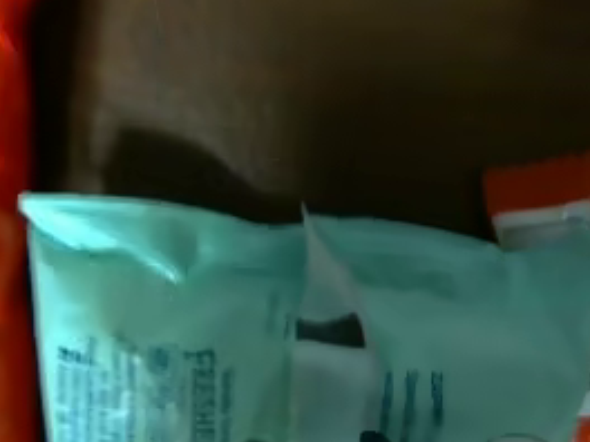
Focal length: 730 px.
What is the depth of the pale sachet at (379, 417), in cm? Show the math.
Actual size: about 7.2 cm
Edges: (48, 417), (575, 417)
Size in the image = 575 - 48 = 527 px
Distance from the camera = focal length * actual size / size in the image = 730 * 7.2 / 527 = 10.0 cm
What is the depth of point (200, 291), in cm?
10.1
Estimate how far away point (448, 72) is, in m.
0.114
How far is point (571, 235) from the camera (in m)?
0.110
